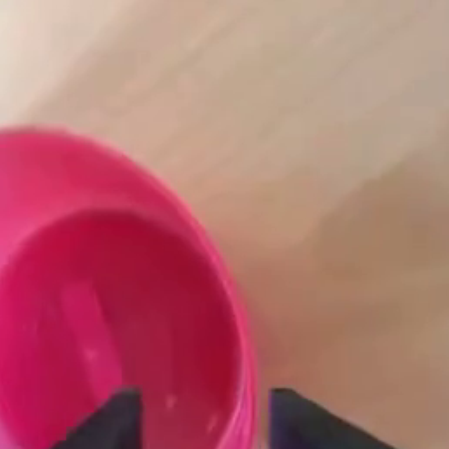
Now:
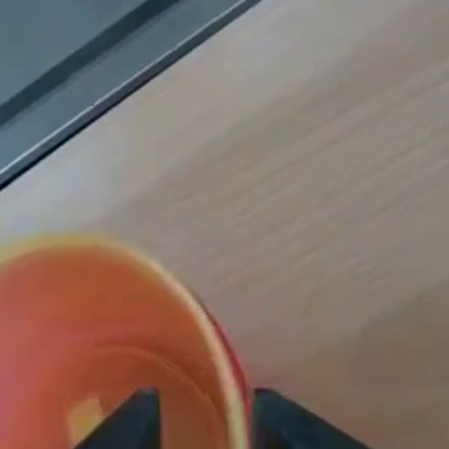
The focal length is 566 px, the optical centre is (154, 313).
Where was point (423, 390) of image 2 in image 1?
[403, 276]
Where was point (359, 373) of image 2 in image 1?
[334, 266]
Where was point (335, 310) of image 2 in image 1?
[301, 200]
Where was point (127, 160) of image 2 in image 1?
[31, 43]
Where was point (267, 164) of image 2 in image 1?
[200, 28]
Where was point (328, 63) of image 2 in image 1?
out of view
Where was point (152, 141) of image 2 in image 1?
[55, 14]
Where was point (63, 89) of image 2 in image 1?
out of view
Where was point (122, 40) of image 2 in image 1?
out of view
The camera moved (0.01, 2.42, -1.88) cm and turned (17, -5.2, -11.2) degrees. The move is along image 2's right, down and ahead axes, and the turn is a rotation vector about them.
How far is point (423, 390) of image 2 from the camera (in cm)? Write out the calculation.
Same point in image 1: (403, 276)
Lens distortion: small
Corrected for the turn = (403, 276) rotated by (-17, 5.2, 11.2) degrees = (464, 507)
Disparity in y = 507 - 390 = 117 px
Pixels from centre = 507 - 313 = 194 px
Depth = (focal length × move down - pixels from centre × move ahead) / disparity = (566 × 2.42 - 194 × (-1.88)) / 117 = (1369.72 - (-364.72)) / 117 = 1734.44 / 117 = 14.8 cm
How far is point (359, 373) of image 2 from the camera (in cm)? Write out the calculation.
Same point in image 1: (334, 266)
Lens distortion: small
Corrected for the turn = (334, 266) rotated by (-17, 5.2, 11.2) degrees = (388, 480)
Disparity in y = 480 - 373 = 107 px
Pixels from centre = 480 - 313 = 167 px
Depth = (focal length × move down - pixels from centre × move ahead) / disparity = (566 × 2.42 - 167 × (-1.88)) / 107 = (1369.72 - (-313.96)) / 107 = 1683.68 / 107 = 15.7 cm
